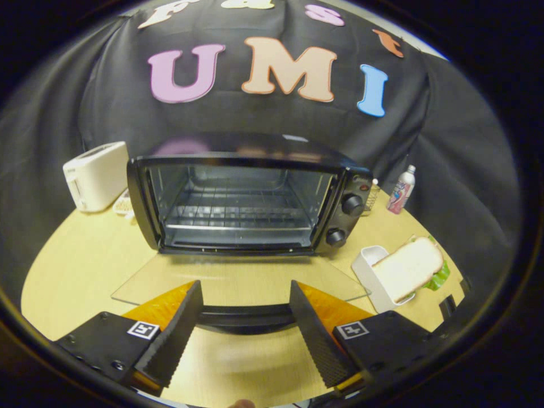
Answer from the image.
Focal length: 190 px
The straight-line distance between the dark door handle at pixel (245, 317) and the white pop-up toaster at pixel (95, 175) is 45.8 centimeters.
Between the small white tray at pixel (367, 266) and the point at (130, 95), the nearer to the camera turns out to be the small white tray at pixel (367, 266).
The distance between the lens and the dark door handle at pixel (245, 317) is 17.5 centimeters.
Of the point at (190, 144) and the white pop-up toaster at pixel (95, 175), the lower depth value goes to the point at (190, 144).
